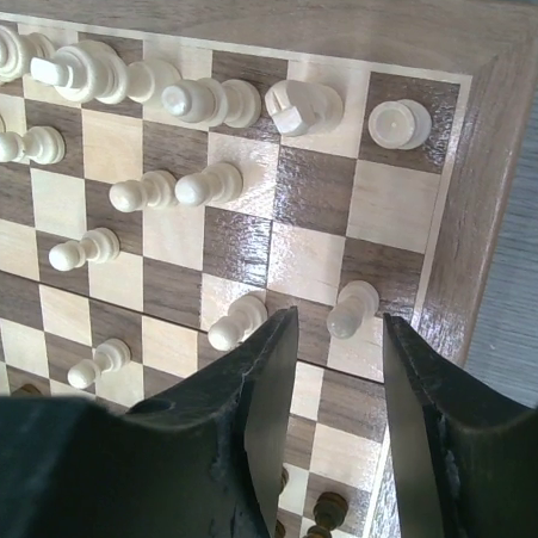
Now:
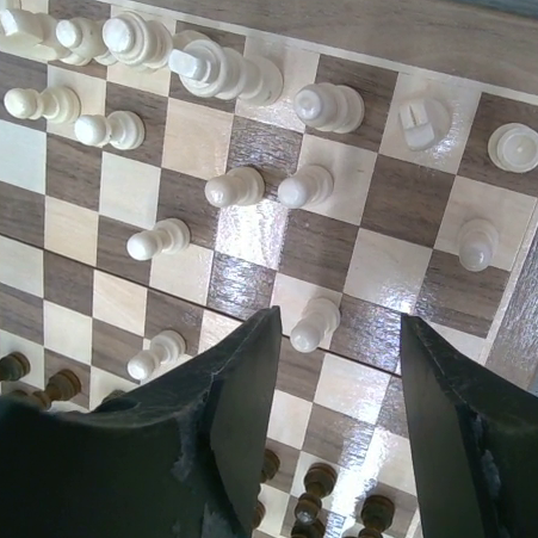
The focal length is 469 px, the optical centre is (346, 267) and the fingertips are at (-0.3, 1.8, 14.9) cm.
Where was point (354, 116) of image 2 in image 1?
[247, 109]
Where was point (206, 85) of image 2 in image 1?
[76, 90]
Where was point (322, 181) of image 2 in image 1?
[227, 178]
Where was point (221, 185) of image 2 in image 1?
[123, 190]
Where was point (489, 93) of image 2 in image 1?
[378, 72]
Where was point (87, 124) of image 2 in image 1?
out of view
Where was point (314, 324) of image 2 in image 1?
[234, 322]
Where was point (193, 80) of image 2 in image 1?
[59, 87]
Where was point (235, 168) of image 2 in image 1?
[148, 173]
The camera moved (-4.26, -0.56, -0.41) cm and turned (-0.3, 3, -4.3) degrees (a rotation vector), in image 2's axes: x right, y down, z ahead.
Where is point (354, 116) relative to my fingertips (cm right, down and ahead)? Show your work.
Same point in image 1: (247, 109)
Lens distortion: small
Corrected for the turn = (247, 109) rotated by (0.3, -3, 4.3) degrees = (233, 96)
Parallax in x = 233 - 354 = -121 px
Pixels from centre = 233 - 346 = -113 px
Depth = (focal length * move right - pixels from centre * move ahead) / parallax = (469 * (-4.26) - (-113) * (-0.41)) / (-121) = (-1997.94 - 46.33) / (-121) = -2044.27 / (-121) = 16.9 cm
Right of the camera = (x - centre x) * depth / focal length = (354 - 346) * 16.9 / 469 = 0.3 cm
Down from the camera = (y - centre y) * depth / focal length = (116 - 267) * 16.9 / 469 = -5.4 cm
Offset = (right, down, depth) - fingertips = (0.3, -5.4, 16.9) - (-0.3, 1.8, 14.9) = (0.6, -7.2, 2.0) cm
If I closed now, would that point be between the fingertips? no
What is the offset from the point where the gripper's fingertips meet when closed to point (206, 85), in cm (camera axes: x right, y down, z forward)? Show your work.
Same point in image 1: (76, 90)
Lens distortion: small
Corrected for the turn = (76, 90) rotated by (0.3, -3, 4.3) degrees = (56, 60)
Parallax in x = 56 - 206 = -150 px
Pixels from centre = 56 - 346 = -290 px
Depth = (focal length * move right - pixels from centre * move ahead) / parallax = (469 * (-4.26) - (-290) * (-0.41)) / (-150) = (-1997.94 - 118.9) / (-150) = -2116.84 / (-150) = 14.1 cm
Right of the camera = (x - centre x) * depth / focal length = (206 - 346) * 14.1 / 469 = -4.2 cm
Down from the camera = (y - centre y) * depth / focal length = (85 - 267) * 14.1 / 469 = -5.5 cm
Offset = (right, down, depth) - fingertips = (-4.2, -5.5, 14.1) - (-0.3, 1.8, 14.9) = (-3.9, -7.3, -0.8) cm
If I closed now, would that point be between the fingertips? no
